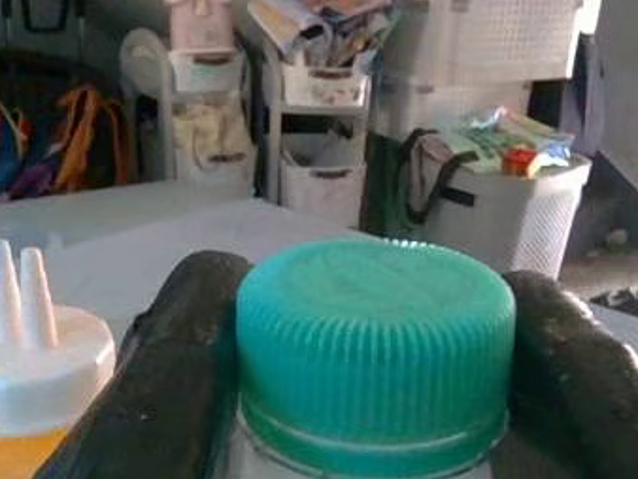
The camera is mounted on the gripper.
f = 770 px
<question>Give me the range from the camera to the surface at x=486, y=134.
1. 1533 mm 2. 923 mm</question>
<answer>1</answer>
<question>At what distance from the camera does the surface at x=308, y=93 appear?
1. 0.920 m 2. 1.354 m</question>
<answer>2</answer>
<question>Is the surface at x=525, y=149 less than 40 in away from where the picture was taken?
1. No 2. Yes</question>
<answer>1</answer>
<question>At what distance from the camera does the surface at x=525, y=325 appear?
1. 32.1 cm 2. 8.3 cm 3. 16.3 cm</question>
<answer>2</answer>
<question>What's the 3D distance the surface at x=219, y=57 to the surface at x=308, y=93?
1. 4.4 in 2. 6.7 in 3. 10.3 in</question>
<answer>2</answer>
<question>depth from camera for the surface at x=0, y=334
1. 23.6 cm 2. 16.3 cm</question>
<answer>2</answer>
